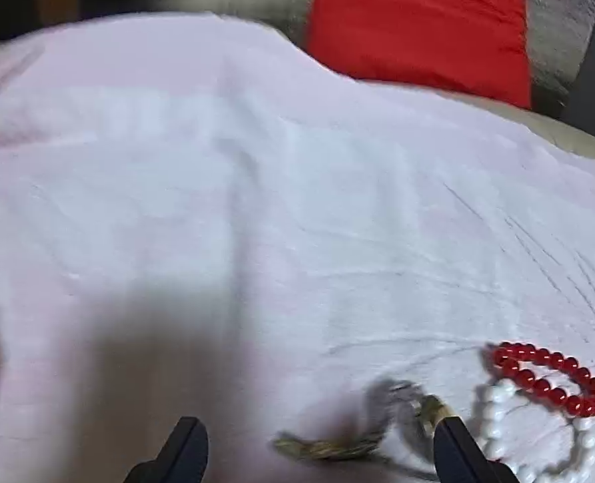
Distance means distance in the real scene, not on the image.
distance from the spot at (x=66, y=60) to the spot at (x=392, y=370)	0.528 m
Euclidean distance the spot at (x=122, y=113) to the spot at (x=400, y=312)	0.369 m
the spot at (x=122, y=113) camera depth	0.410 m
